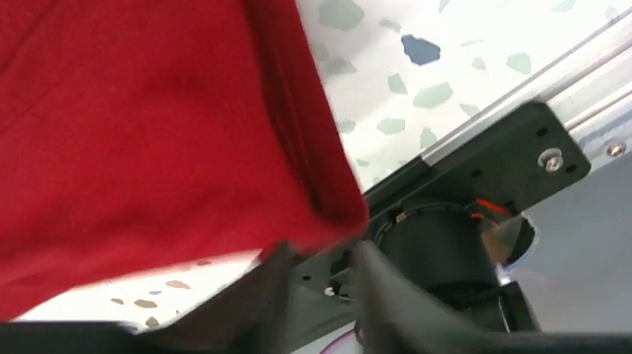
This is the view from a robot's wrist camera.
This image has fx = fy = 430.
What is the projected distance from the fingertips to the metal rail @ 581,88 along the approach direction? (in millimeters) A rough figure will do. 103 mm
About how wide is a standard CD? A standard CD is about 12 centimetres across.
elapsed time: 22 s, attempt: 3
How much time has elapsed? The elapsed time is 22 seconds.
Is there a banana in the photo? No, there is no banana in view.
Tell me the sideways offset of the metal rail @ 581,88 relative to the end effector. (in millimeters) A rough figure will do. Right: 134 mm
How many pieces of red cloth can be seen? One
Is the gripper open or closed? The gripper looks partly open, with a gap between its blurry dark fingertips.
